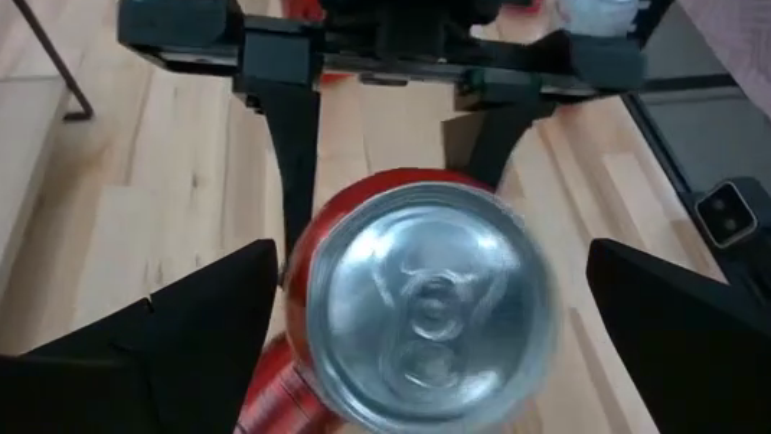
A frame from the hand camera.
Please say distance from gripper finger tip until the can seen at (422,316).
1.6 centimeters
